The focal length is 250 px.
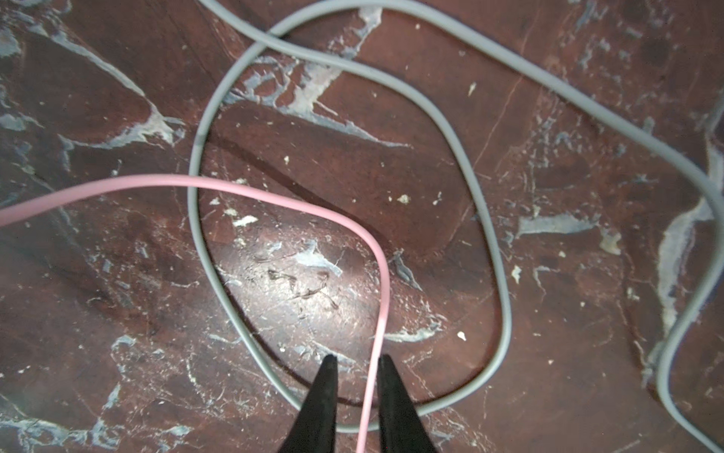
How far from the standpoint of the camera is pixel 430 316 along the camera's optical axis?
13.2cm

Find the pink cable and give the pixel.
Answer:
[273,196]

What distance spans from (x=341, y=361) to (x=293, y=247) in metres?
0.066

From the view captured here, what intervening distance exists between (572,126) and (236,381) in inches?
8.21

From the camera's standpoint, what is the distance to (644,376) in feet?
0.435

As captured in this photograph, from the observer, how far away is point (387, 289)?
12.8 centimetres

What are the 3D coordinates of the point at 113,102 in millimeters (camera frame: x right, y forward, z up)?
(-111, 117, 51)

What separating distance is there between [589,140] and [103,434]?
31.4 cm

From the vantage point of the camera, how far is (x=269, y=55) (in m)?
0.109

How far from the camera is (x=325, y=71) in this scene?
0.357 ft

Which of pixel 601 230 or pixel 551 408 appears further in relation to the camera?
pixel 551 408

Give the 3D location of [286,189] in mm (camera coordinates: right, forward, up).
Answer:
(-33, 121, 14)

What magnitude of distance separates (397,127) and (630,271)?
12.8cm

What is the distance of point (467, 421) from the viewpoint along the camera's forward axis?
5.73 inches

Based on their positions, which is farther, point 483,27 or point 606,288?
point 606,288

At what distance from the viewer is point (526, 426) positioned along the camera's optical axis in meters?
0.144

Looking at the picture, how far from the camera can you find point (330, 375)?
0.268 ft
